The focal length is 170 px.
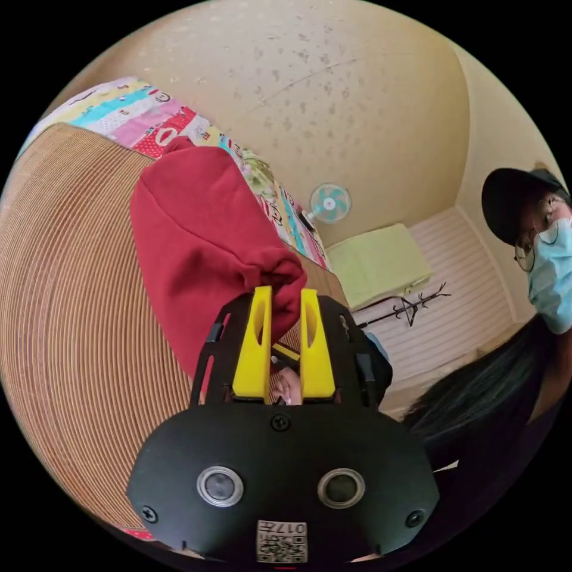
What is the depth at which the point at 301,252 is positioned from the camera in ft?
3.191

